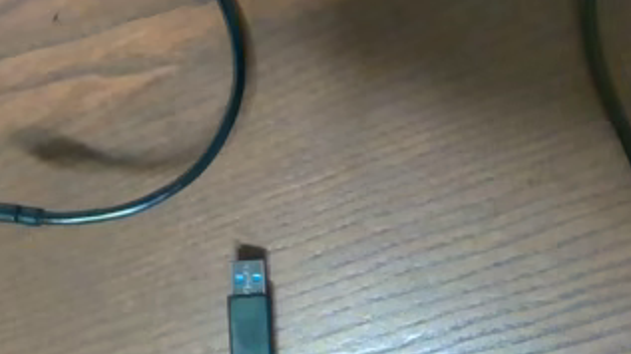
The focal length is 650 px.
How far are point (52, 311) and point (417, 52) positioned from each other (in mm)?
170

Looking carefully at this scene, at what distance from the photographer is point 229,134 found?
23.7cm

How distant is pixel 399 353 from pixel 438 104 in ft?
0.282

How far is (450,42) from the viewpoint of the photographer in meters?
0.221

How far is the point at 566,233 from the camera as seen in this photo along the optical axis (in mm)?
212

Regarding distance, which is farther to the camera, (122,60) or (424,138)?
(122,60)

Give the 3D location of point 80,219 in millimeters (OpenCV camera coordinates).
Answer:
(-91, 16, 247)

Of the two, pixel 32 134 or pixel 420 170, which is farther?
pixel 32 134

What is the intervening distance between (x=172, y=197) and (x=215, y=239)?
23 millimetres

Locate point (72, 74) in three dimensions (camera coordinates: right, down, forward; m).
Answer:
(-0.096, -0.041, 0.251)

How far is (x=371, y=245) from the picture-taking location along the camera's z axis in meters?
0.225

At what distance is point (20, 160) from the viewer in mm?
255

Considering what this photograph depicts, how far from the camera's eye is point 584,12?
21.1 centimetres

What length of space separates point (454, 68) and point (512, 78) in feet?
0.063

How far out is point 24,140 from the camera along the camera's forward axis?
255 millimetres

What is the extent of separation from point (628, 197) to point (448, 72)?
0.070 meters

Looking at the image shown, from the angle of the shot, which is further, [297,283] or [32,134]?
[32,134]

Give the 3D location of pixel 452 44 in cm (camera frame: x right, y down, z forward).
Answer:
(4.7, -4.5, 22.1)

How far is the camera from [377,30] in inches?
8.91

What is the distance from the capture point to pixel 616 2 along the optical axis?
21.0cm

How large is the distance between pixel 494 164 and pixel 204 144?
0.104 m
